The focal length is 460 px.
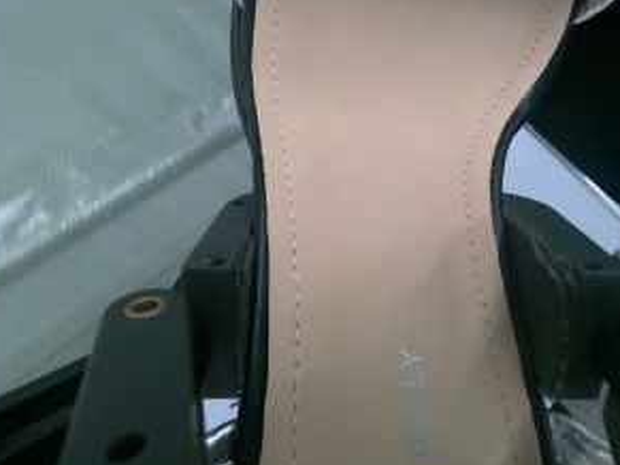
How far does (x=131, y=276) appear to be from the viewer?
330 millimetres

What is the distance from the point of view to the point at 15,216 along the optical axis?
327 mm

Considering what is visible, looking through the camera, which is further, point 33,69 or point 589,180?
point 589,180

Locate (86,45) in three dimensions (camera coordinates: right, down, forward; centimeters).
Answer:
(-18.4, -15.4, 40.2)

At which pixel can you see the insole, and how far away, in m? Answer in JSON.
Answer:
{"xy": [384, 193], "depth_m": 0.091}

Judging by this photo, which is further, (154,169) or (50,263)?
(154,169)

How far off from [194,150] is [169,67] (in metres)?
0.088

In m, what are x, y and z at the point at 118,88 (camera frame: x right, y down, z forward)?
(-0.155, -0.117, 0.393)

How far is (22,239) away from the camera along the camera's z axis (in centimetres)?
32.1

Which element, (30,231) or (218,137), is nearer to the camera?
(30,231)

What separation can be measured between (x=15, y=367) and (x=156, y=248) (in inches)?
4.26

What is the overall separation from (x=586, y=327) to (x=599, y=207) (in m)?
0.535

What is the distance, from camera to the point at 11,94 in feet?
1.194

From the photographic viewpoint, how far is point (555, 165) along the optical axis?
521 millimetres

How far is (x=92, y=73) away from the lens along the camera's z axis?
392mm

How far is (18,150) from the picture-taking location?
0.347m

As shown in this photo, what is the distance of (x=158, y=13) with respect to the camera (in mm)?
440

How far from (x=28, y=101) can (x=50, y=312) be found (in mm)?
166
